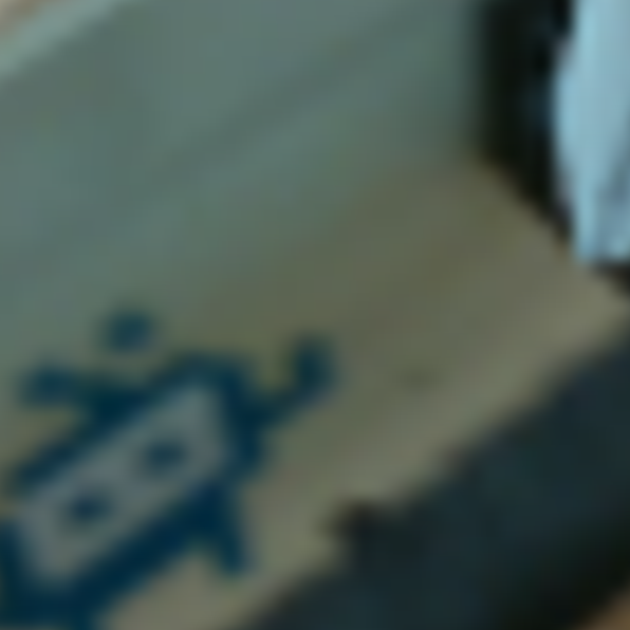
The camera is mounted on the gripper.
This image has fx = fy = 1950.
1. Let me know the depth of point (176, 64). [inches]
Around 11.0 in.
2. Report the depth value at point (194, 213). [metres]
Around 0.302 m.
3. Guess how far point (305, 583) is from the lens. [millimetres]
Around 270 mm.
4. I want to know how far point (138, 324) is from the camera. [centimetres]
Around 30.9 cm.
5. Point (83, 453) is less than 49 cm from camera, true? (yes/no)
Yes.
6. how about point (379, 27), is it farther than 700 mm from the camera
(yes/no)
No.
